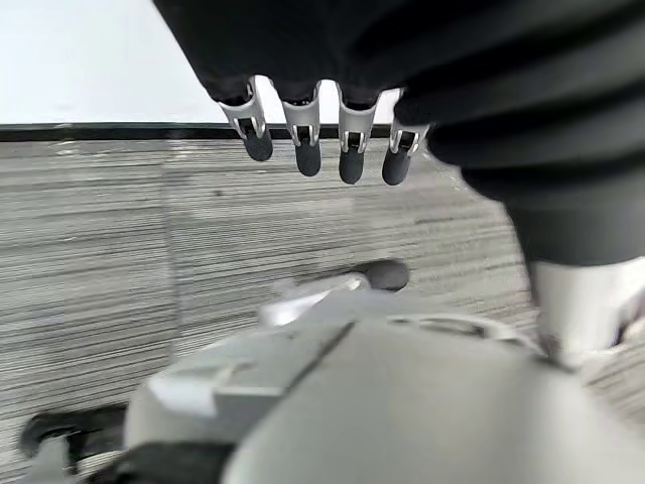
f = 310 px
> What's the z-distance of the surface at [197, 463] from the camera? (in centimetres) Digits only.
9.1
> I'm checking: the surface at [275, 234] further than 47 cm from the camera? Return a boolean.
True
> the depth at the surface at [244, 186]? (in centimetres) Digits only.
59.7
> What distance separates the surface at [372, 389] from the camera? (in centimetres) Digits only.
11.1
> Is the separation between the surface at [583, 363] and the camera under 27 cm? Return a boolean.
True
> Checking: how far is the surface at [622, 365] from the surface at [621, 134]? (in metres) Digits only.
1.177
